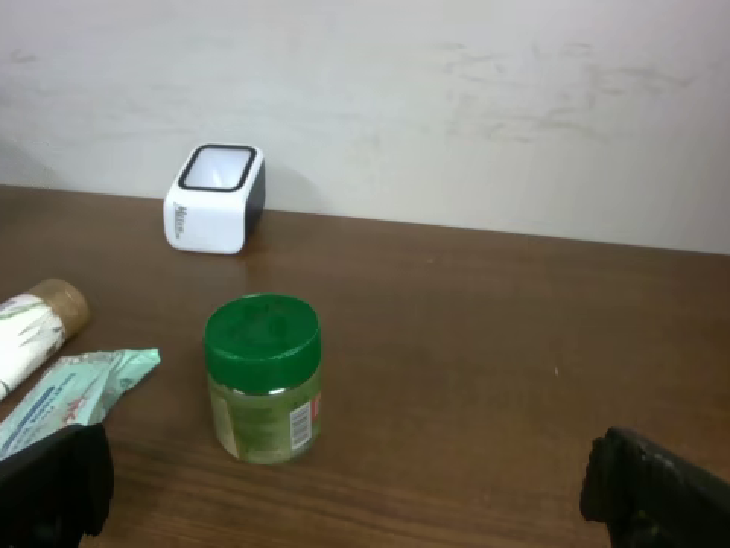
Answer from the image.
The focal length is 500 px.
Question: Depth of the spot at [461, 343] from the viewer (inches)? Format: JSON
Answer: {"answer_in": 16.4}

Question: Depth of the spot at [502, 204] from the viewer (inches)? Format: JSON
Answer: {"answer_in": 23.8}

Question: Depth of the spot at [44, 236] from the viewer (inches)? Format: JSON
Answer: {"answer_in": 21.8}

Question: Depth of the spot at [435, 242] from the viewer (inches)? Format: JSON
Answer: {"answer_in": 23.0}

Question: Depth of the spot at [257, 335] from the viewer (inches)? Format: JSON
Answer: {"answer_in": 10.7}

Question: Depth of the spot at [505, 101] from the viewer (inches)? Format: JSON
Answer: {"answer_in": 21.6}

